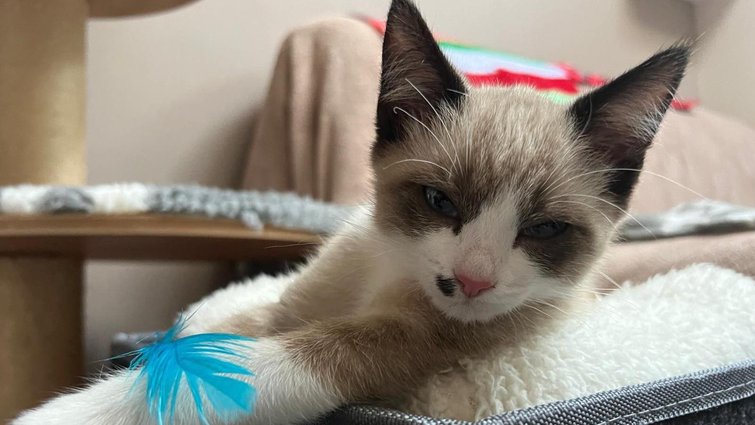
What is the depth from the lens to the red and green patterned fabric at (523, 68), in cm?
53.5
